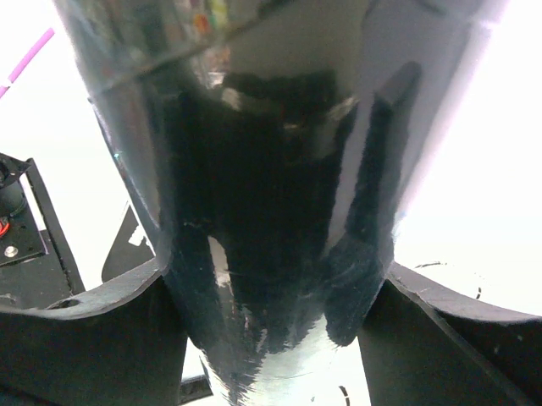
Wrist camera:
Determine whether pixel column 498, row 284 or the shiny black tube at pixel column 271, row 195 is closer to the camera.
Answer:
I'd say the shiny black tube at pixel column 271, row 195.
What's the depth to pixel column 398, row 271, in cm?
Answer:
Roughly 10 centimetres from the viewpoint.
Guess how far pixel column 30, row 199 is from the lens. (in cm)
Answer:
Looks like 50 centimetres.
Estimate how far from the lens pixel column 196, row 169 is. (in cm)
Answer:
Looks like 5 centimetres.
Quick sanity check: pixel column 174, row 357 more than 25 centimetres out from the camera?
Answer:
no
